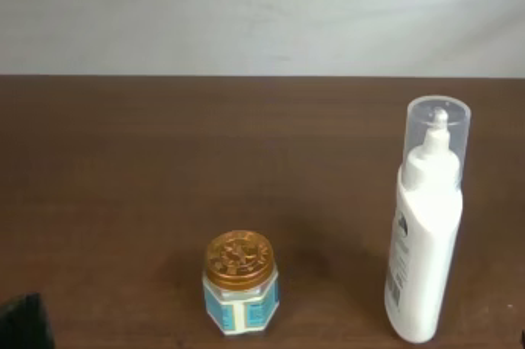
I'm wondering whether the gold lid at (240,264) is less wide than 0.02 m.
no
